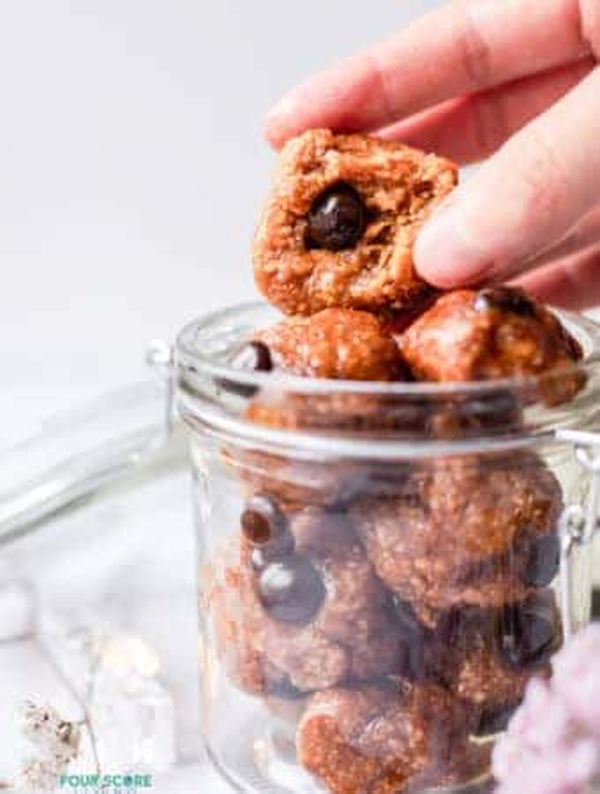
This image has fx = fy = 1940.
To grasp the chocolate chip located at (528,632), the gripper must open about 1.2 cm.
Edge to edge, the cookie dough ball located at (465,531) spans 3.5 cm.
